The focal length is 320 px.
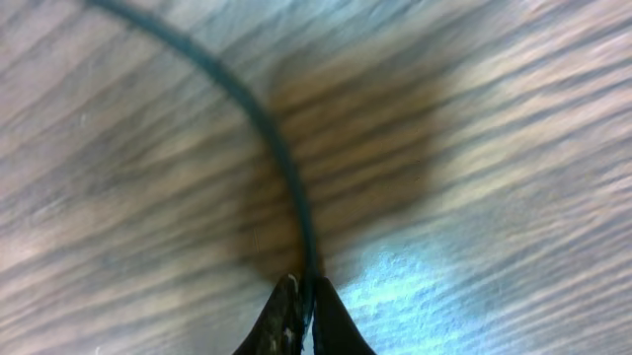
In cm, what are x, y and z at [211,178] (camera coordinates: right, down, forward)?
(-2.8, 0.1, 8.9)

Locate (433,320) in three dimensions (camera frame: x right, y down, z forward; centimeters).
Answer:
(3.8, 4.6, 10.1)

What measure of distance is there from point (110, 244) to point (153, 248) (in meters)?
0.013

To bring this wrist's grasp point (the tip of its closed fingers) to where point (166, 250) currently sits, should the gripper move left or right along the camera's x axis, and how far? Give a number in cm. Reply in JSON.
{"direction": "left", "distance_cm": 4.4}

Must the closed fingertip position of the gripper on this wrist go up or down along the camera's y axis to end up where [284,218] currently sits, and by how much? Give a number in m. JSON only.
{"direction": "up", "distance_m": 0.023}

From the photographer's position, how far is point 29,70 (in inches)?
3.18

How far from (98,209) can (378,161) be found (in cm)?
8.1

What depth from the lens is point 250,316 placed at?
10.2 cm

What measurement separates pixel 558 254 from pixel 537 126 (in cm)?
4.0

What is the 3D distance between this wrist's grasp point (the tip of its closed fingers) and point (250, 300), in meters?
0.021

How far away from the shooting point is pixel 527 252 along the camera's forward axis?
0.094m

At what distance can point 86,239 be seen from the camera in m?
0.095

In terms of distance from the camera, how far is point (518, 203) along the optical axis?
89 mm

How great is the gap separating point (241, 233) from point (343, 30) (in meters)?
0.061

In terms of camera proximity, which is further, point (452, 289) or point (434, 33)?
point (452, 289)

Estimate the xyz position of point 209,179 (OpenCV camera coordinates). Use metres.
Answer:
(-0.029, 0.001, 0.089)

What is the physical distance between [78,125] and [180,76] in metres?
0.032

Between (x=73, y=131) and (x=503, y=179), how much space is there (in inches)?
4.62

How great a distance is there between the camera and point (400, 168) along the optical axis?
87mm

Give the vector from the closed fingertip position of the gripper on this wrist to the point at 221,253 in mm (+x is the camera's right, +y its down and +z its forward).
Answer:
(-27, -12, 1)

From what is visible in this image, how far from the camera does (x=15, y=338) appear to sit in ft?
0.347

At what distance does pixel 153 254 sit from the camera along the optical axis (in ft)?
0.315

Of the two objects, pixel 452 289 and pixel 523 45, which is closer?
pixel 523 45

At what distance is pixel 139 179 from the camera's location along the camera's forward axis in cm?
8.9
